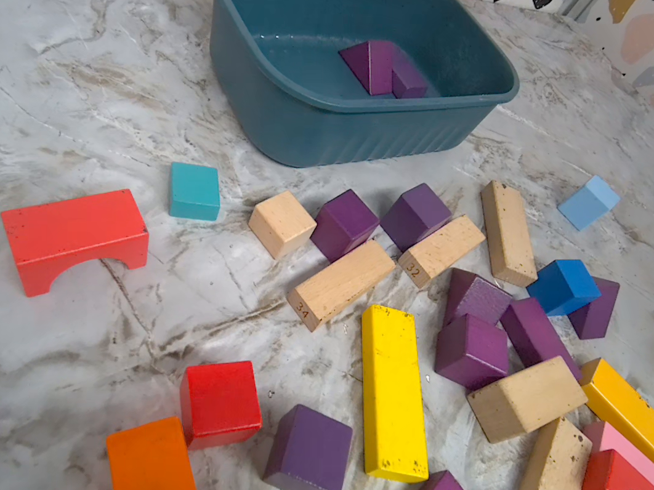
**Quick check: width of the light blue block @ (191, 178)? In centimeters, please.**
3

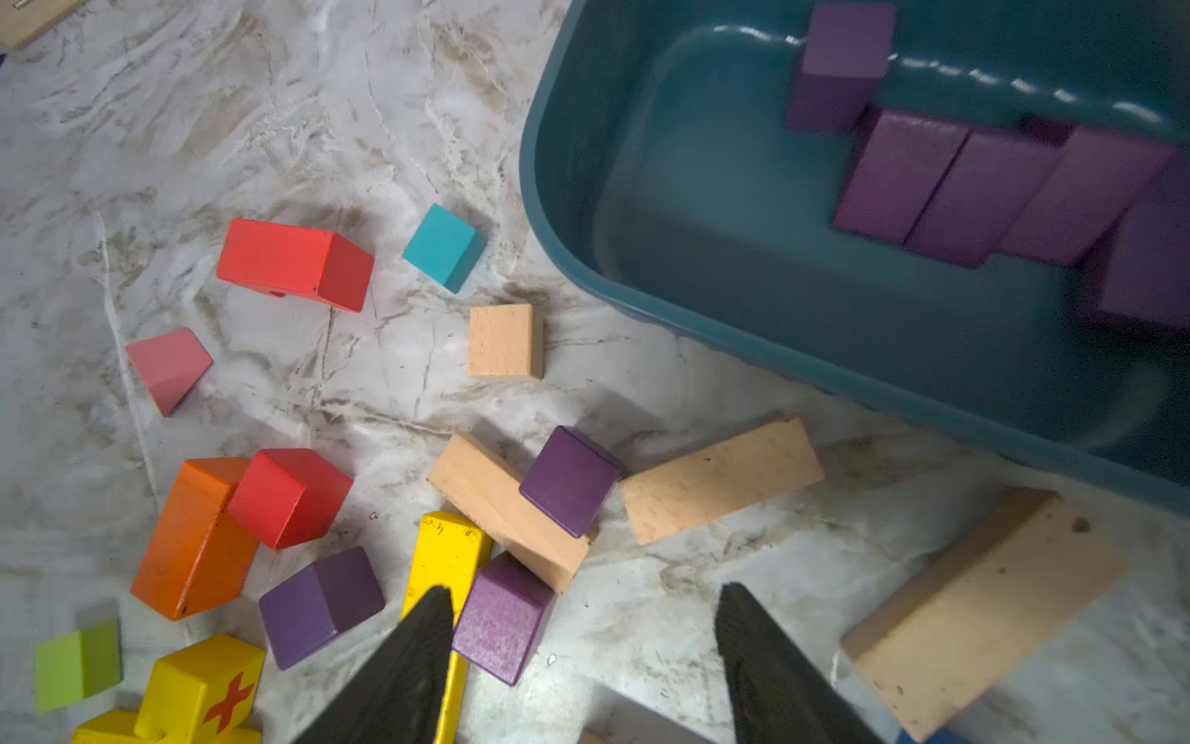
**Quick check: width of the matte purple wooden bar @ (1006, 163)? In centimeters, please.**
3

